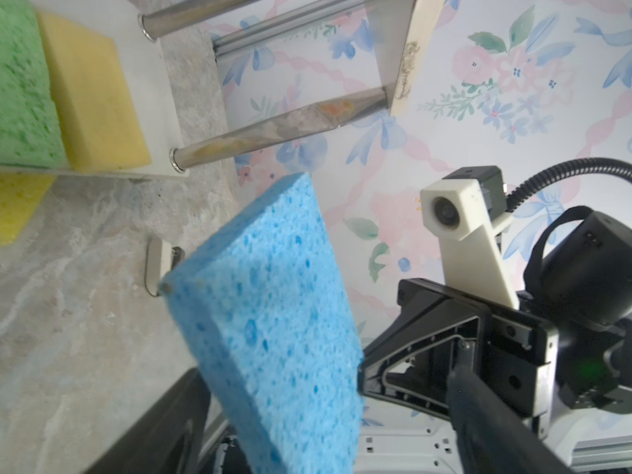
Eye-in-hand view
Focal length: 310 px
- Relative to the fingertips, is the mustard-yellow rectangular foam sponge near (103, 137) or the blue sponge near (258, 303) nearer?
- Looks like the blue sponge.
